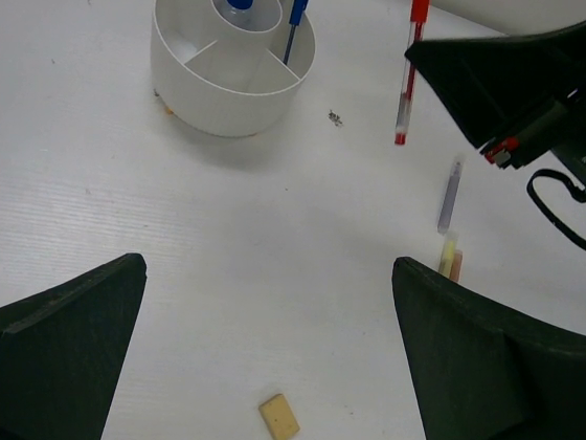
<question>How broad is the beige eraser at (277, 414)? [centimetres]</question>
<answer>2.3 centimetres</answer>
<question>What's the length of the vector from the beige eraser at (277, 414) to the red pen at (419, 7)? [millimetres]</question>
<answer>317 millimetres</answer>
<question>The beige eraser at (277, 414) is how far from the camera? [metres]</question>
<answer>0.336 metres</answer>
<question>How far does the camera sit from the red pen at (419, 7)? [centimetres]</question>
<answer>25.2 centimetres</answer>
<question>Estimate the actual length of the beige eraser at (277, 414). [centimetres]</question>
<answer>3.5 centimetres</answer>
